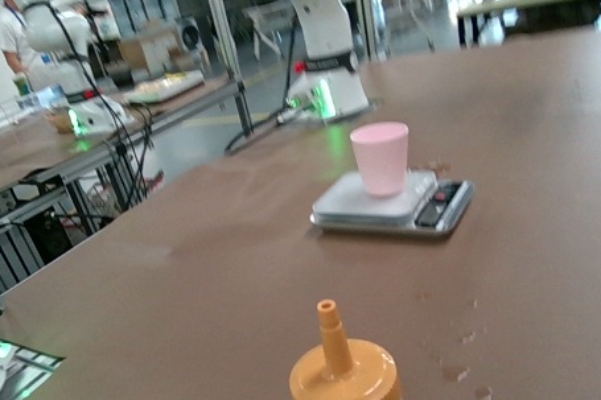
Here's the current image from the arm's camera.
1. Any idea how far the orange cap at pixel column 344, row 383 is from the pink cup at pixel column 379, row 143? In mm, please.
473 mm or so.
2. I'd like to know the width of the pink cup. In mm, please.
Around 68 mm across.
3. How long do you think the pink cup is? In mm, please.
Best guess, 104 mm.
